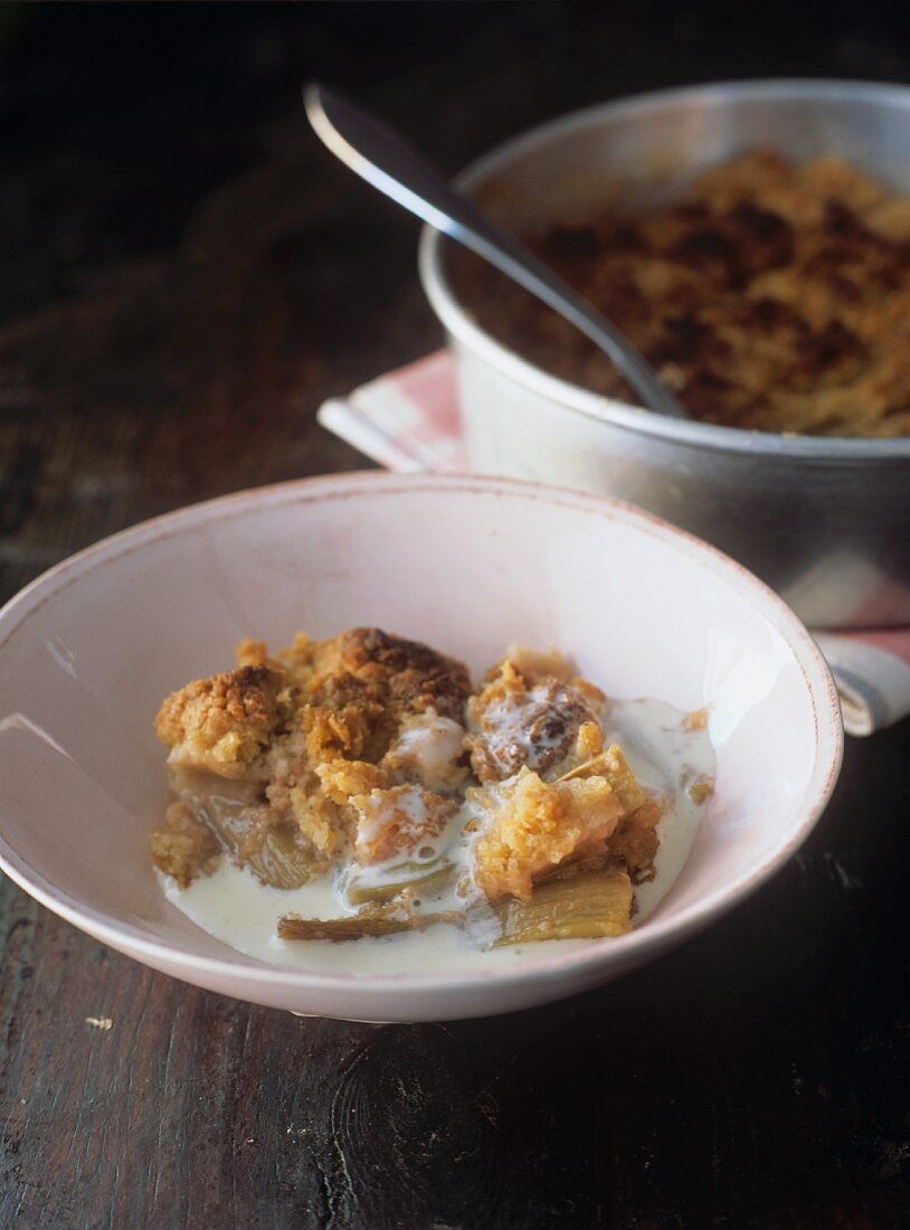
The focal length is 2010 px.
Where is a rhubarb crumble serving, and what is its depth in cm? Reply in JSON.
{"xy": [420, 796], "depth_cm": 45.4}
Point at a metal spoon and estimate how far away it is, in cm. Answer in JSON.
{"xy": [470, 229], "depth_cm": 59.4}
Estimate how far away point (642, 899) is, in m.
0.442
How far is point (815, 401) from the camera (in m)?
0.608
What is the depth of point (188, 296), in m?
0.797
